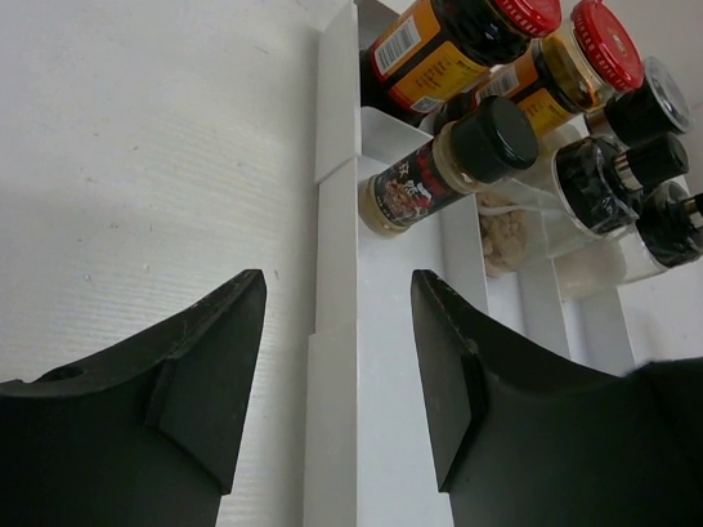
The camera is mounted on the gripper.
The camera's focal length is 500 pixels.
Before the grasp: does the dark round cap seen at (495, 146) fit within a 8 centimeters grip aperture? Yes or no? yes
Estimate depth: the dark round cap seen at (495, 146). Maybe 23.5 centimeters.
